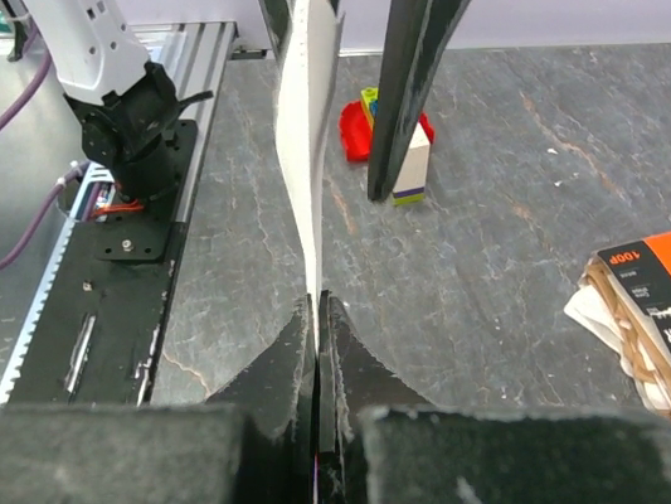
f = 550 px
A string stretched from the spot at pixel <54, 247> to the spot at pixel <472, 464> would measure 58.6 centimeters.
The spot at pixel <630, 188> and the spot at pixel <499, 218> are 14.1 centimeters apart.
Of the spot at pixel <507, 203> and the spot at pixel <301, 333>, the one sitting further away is the spot at pixel <507, 203>.
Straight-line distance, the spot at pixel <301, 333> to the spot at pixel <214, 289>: 40.7 centimeters.
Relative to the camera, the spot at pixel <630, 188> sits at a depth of 55.2 centimeters.
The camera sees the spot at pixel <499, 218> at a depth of 53.7 centimeters.
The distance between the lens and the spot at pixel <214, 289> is 50.5 centimeters.
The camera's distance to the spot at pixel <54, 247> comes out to 54.0 centimeters.
